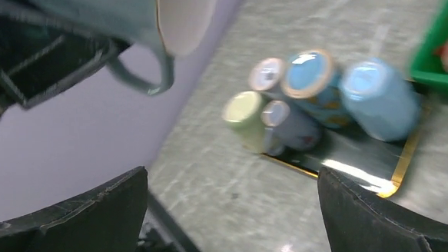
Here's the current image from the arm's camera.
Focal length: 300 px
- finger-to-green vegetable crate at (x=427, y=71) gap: 382 mm.
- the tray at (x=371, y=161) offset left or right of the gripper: Right 195 mm.
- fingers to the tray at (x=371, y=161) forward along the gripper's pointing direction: 179 mm.
